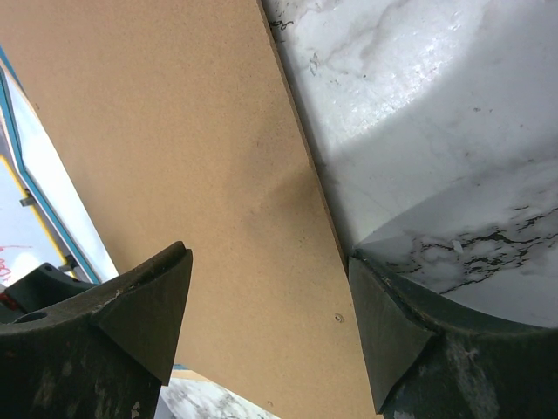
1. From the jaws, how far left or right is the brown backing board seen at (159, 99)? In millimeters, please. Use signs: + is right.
-60
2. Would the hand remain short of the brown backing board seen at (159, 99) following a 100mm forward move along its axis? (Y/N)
N
